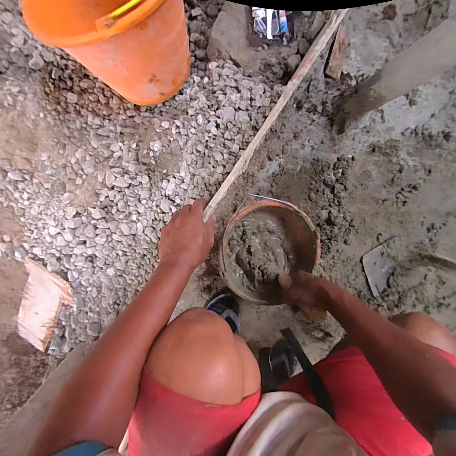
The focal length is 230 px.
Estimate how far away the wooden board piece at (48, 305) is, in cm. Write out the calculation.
Endpoints: (42, 265), (42, 352)
Actual size ≈ 25.4 cm
Size in pixels = 352 − 265 = 87 px
Distance = focal length × actual size / size in pixels = 230 × 25.4 / 87 = 67.1 cm
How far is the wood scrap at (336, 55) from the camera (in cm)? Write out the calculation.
Endpoints: (344, 27), (330, 78)
Actual size ≈ 15.4 cm
Size in pixels = √((344 − 330)² + (78 − 27)²) = 53 px
Distance = focal length × actual size / size in pixels = 230 × 15.4 / 53 = 66.8 cm
